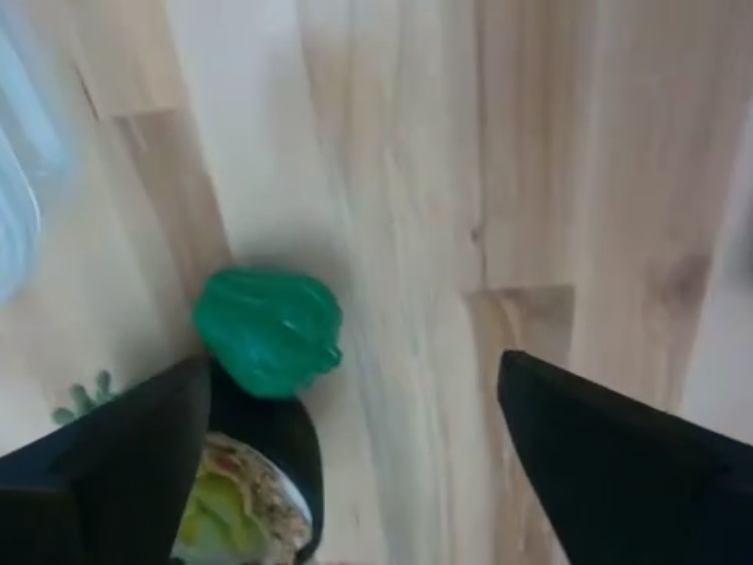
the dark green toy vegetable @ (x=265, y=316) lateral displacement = 0.024 metres left.
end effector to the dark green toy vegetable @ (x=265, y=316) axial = 0.070 metres.
